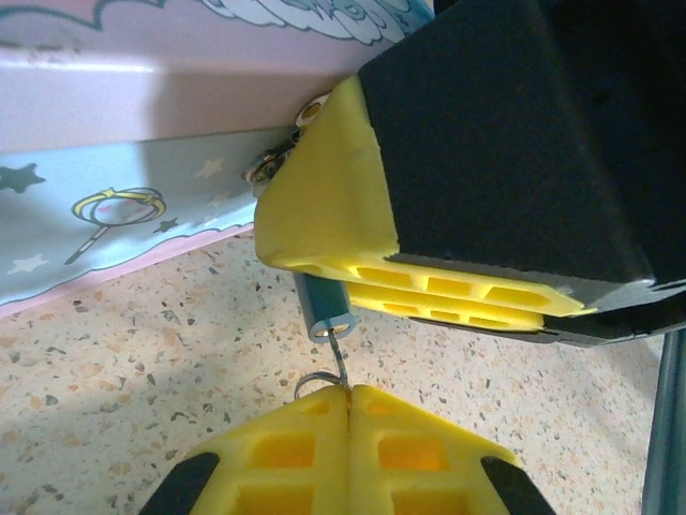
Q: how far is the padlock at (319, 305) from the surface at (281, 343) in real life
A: 47 mm
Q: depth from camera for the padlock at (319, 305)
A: 91 mm
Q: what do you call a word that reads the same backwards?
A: a palindrome
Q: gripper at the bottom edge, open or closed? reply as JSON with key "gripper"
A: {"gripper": "closed"}
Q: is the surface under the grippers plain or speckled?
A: speckled
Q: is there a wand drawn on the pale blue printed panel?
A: Yes, there's a wand with a yellow ring printed on it.
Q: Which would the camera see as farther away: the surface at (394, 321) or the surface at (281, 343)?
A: The surface at (394, 321)
